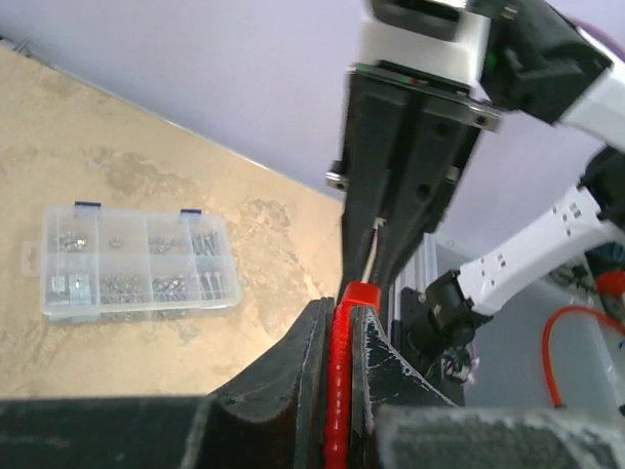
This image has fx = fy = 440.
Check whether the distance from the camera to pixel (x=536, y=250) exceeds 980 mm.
no

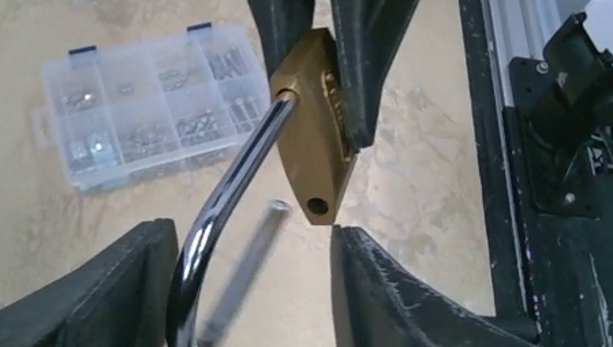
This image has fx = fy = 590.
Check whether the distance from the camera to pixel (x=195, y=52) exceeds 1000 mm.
no

